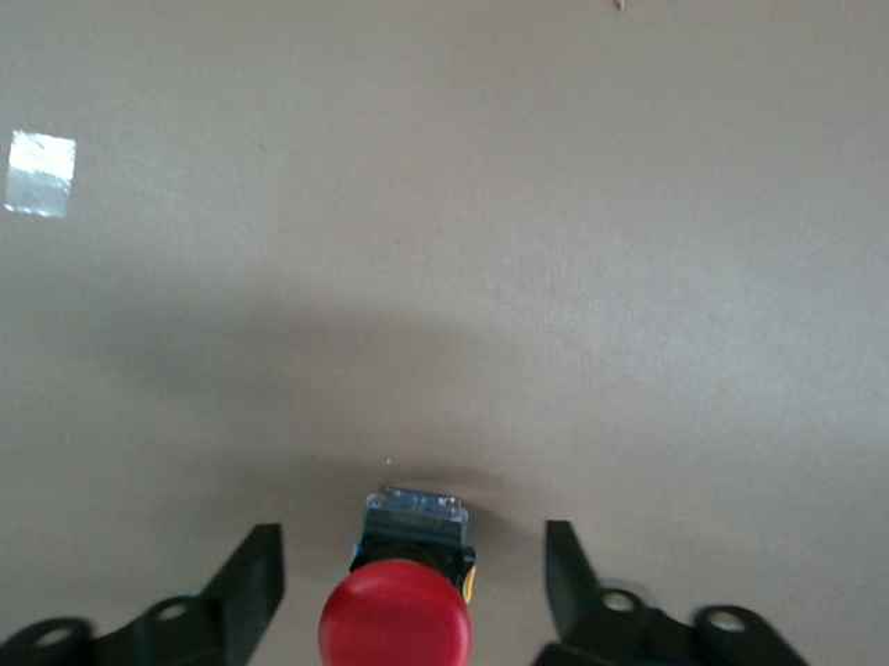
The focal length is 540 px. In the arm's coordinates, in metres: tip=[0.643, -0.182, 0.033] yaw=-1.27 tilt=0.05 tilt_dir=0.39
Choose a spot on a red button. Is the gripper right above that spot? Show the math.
Red button: pixel (395, 630)
Going straight down, the gripper lands at: (415, 542)
Offset right in the picture ≈ -0.004 m
Offset up in the picture ≈ -0.009 m
Picture right, in the arm's axes = (cos(yaw), sin(yaw)) = (cos(-1.27), sin(-1.27)) = (0.296, -0.955)
Picture up, in the arm's axes = (-sin(yaw), cos(yaw)) = (0.955, 0.296)
Move = offset right × picture right + offset up × picture up = -0.004 × (0.296, -0.955) + (-0.009) × (0.955, 0.296) = (-0.010, 0.001) m
Goal = tip + move = (0.643, -0.182) + (-0.010, 0.001) = (0.633, -0.181) m
Distance to move = √((-0.010)² + 0.001²) = 0.010 m
Lined up (within 0.02 m)? 0.010 < 0.02, so yes
